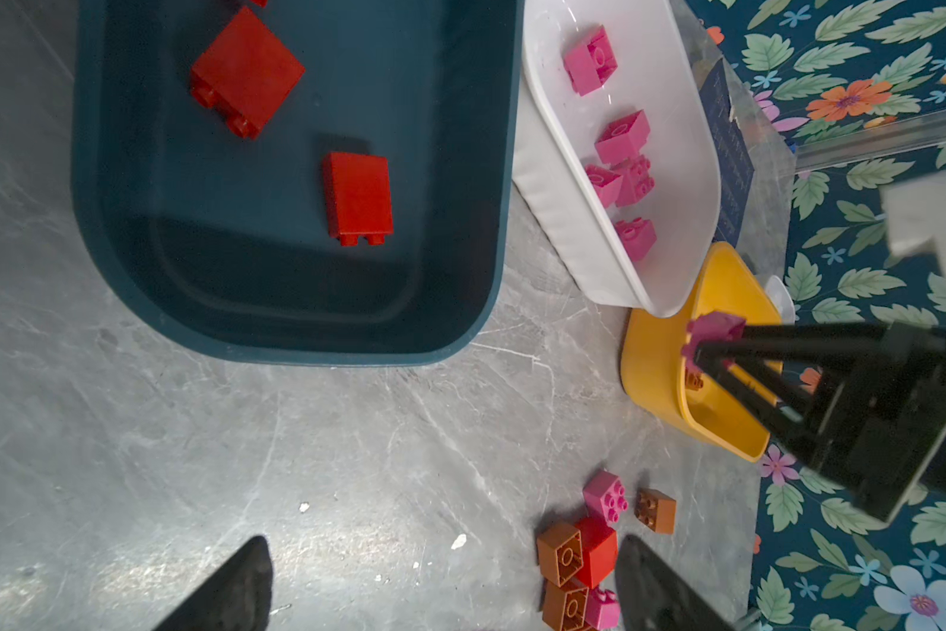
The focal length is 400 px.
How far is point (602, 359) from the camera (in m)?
0.370
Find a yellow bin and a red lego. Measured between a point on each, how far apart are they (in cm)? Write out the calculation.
Yellow bin: at (643, 374), depth ≈ 36.1 cm
Red lego: at (247, 72), depth ≈ 17.6 cm
Offset across the image ≈ 30.0 cm
Depth offset = 36.1 - 17.6 = 18.5 cm
Straight-line distance = √(offset across the image² + depth offset²) = √(30.0² + 18.5²) = 35.2 cm
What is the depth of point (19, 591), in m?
0.154
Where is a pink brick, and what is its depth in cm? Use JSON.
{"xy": [622, 139], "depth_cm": 32.6}
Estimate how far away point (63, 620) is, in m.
0.161
